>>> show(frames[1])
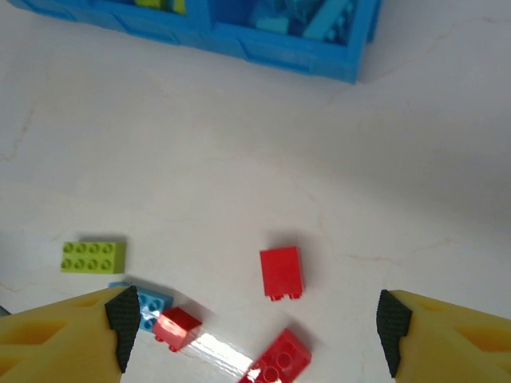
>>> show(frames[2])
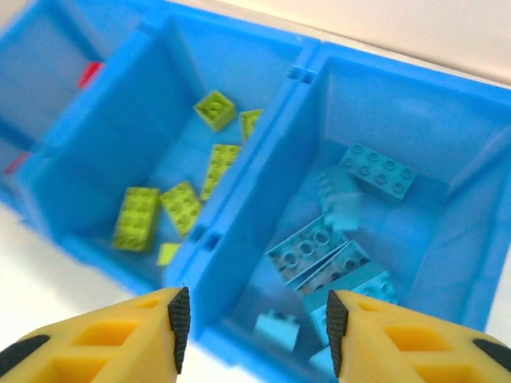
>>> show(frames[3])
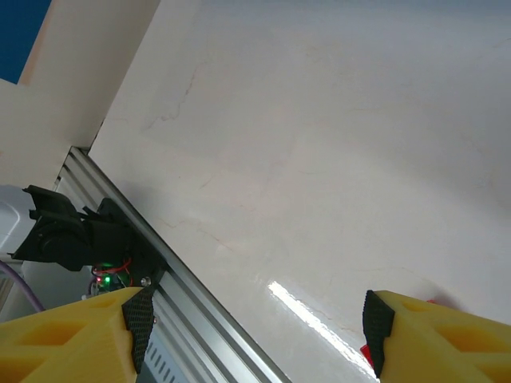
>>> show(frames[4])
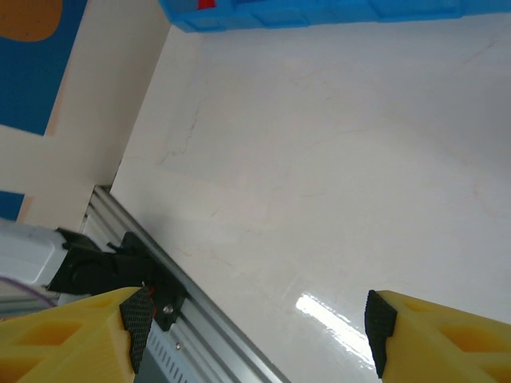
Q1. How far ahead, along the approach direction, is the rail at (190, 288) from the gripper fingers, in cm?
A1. 25.9 cm ahead.

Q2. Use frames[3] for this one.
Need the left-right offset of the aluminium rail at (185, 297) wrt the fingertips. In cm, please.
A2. About 8.8 cm left.

